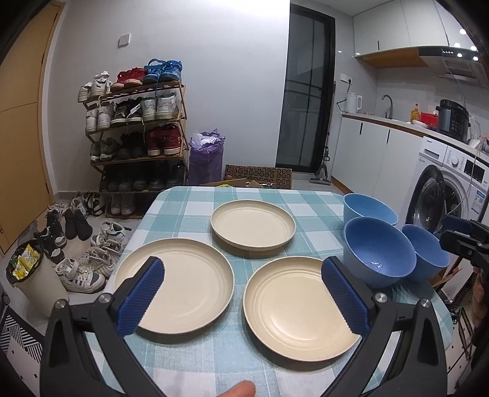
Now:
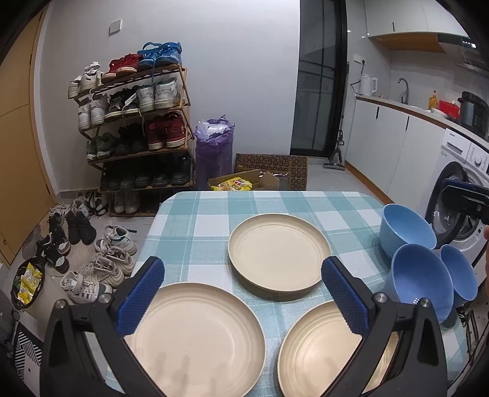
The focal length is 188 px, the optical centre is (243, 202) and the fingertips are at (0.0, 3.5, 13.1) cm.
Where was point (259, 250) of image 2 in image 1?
[236, 224]
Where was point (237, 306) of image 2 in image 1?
[213, 256]
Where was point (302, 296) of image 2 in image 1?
[269, 257]
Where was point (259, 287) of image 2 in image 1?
[234, 247]
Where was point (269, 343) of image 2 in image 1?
[238, 287]
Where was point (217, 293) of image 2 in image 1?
[198, 247]
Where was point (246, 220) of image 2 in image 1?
[227, 203]
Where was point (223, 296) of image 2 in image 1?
[203, 250]
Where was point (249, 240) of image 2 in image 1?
[228, 218]
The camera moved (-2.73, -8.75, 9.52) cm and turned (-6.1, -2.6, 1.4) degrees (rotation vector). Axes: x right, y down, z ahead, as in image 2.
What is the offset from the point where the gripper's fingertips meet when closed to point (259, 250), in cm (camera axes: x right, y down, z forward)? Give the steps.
Match in image 1: (236, 224)
Lens distortion: small
Without the rotation = (236, 224) rotated by (6.1, 2.6, -1.4) degrees = (245, 204)
Disparity in y = 204 - 250 = -46 px
Pixels from centre = 204 - 202 = 2 px
Depth = (focal length * move down - pixels from centre * move ahead) / disparity = (188 * (-8.75) - 2 * 9.52) / (-46) = (-1645 - 19.04) / (-46) = -1664.04 / (-46) = 36.2 cm
Right of the camera ≈ 3.3 cm
Down from the camera ≈ 9.3 cm
Offset = (right, down, depth) - fingertips = (3.3, 9.3, 36.2) - (0.0, 3.5, 13.1) = (3.3, 5.8, 23.1) cm
If I closed now, would that point be between the fingertips? no
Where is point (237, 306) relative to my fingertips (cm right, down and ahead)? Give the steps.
Match in image 1: (213, 256)
Lens distortion: too large to triangulate
Depth ≈ 24.0 cm
Right of the camera ≈ -0.9 cm
Down from the camera ≈ 14.9 cm
Offset = (right, down, depth) - fingertips = (-0.9, 14.9, 24.0) - (0.0, 3.5, 13.1) = (-0.9, 11.4, 10.9) cm
If I closed now, would that point be between the fingertips? no
